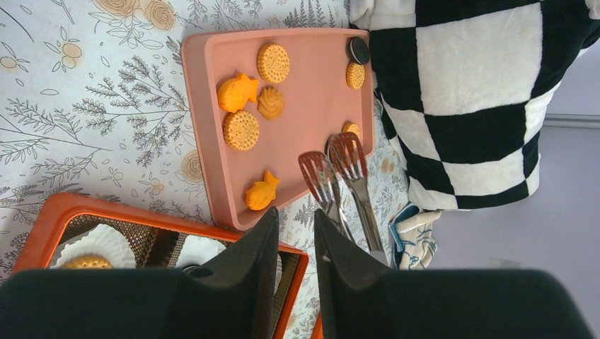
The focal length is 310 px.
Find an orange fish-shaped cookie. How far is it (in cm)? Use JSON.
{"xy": [238, 90], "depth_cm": 33.9}
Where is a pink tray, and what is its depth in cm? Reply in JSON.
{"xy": [323, 105], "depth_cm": 48.6}
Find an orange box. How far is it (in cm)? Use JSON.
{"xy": [69, 207], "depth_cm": 22.6}
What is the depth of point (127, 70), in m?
0.283
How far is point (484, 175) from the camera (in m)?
0.643
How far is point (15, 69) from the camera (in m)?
0.227
